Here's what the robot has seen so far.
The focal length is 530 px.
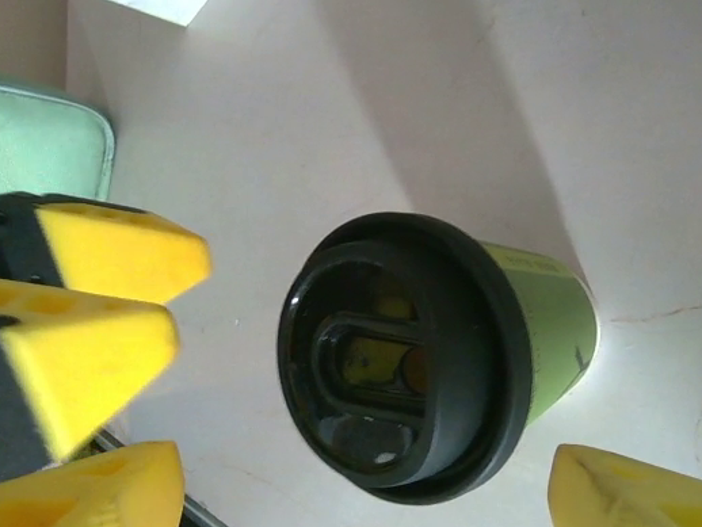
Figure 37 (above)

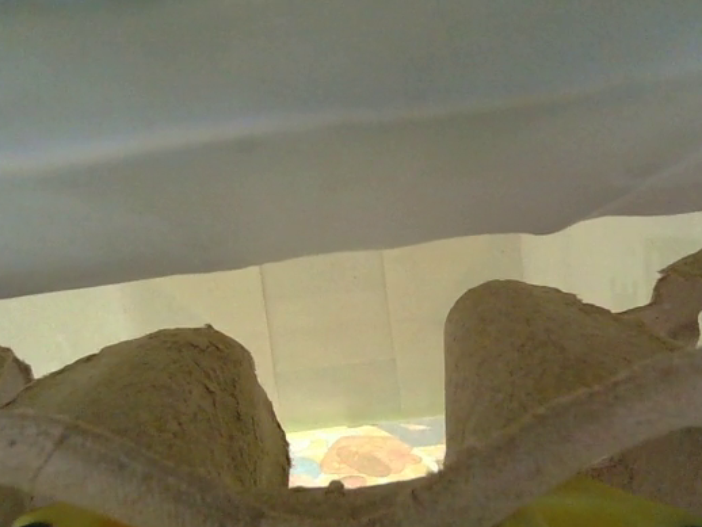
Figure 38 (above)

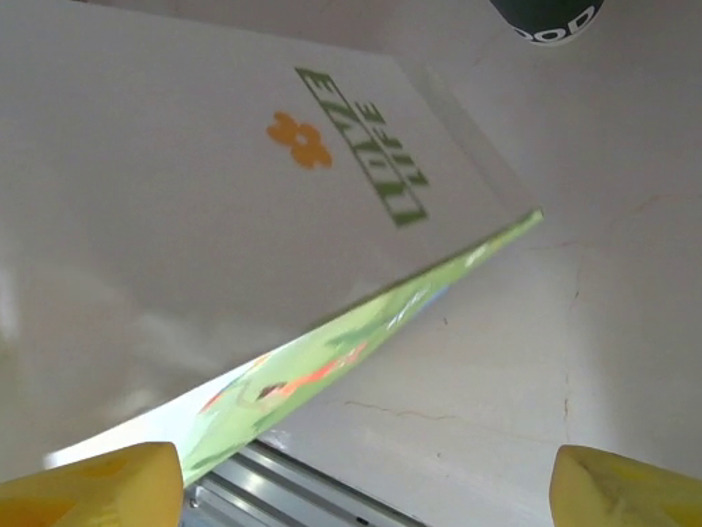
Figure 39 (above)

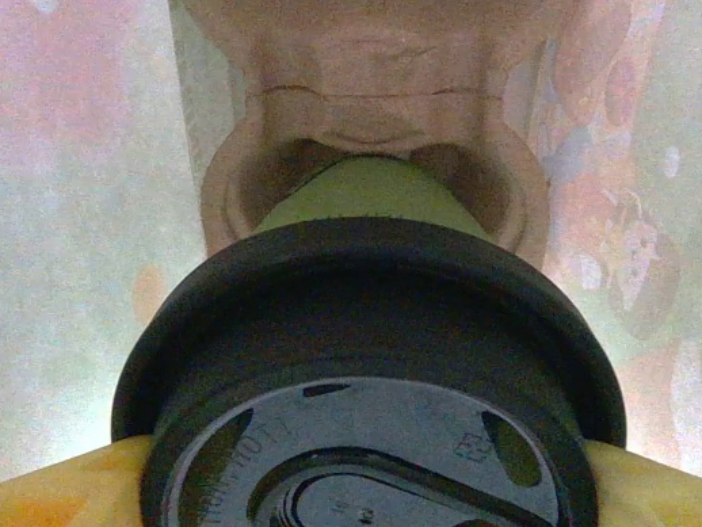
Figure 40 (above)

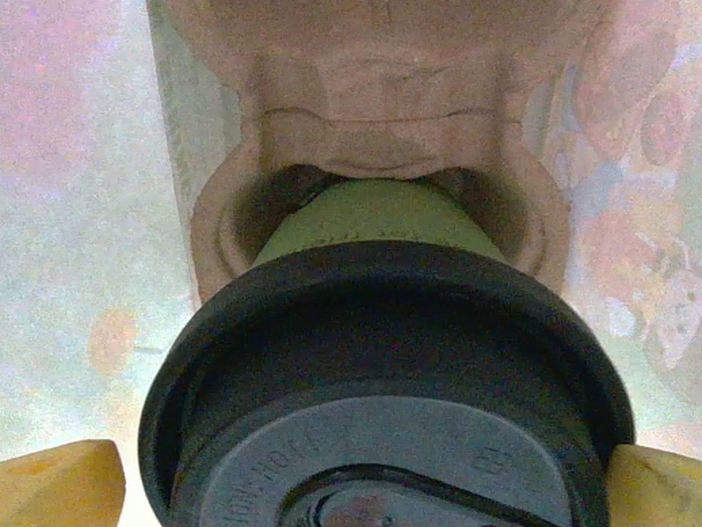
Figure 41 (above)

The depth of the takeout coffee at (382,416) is 2.8 inches.
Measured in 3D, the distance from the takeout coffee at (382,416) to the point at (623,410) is 1.8 inches.
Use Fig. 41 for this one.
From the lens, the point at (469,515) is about 3.1 inches away.
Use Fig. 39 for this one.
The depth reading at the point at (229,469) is 19.5 inches.
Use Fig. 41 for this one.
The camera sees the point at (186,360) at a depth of 3.4 inches.
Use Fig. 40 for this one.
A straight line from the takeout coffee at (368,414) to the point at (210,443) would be 0.9 inches long.
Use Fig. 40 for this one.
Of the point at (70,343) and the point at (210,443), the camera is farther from the point at (70,343).
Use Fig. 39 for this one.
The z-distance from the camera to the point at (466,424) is 15.0 inches.
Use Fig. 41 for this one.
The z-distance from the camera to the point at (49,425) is 10.0 inches.
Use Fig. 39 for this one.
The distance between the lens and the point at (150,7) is 24.6 inches.
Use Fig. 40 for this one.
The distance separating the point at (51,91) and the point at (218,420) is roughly 6.9 inches.
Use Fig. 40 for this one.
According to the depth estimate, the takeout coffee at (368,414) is 3.0 inches from the camera.
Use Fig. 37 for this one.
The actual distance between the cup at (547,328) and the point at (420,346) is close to 2.1 inches.
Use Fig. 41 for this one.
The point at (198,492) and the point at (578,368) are 2.5 inches apart.
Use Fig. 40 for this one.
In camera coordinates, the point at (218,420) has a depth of 2.8 inches.
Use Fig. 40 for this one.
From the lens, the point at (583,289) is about 8.4 inches away.
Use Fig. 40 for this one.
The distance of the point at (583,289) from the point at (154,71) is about 7.2 inches.
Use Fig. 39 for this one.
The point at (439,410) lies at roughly 15.5 inches from the camera.
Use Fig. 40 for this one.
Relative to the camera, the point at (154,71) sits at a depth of 7.5 inches.
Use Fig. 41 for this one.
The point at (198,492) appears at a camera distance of 3.1 inches.
